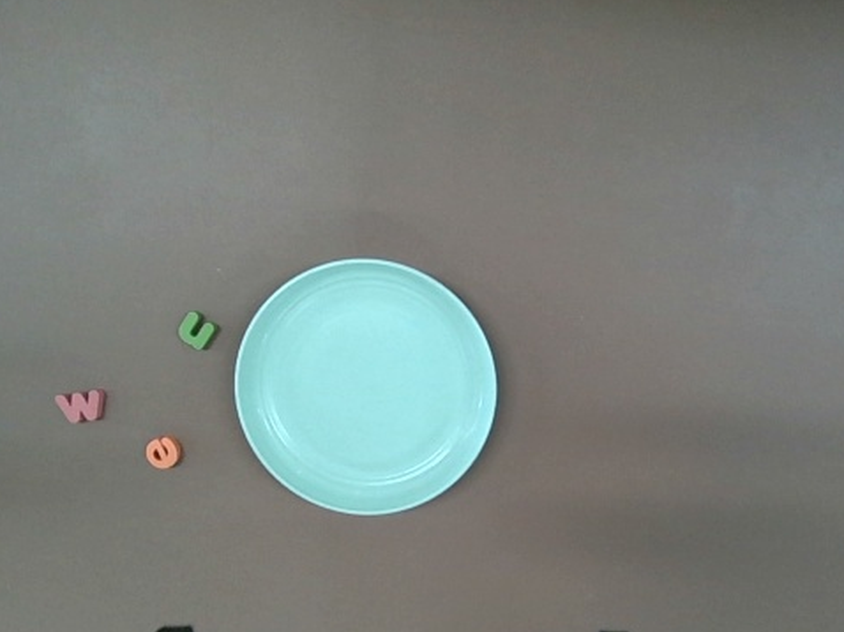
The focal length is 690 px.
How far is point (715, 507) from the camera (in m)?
0.563
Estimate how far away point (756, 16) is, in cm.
48.9
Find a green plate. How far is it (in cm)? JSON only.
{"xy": [368, 387], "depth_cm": 54.0}
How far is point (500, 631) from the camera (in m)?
0.588
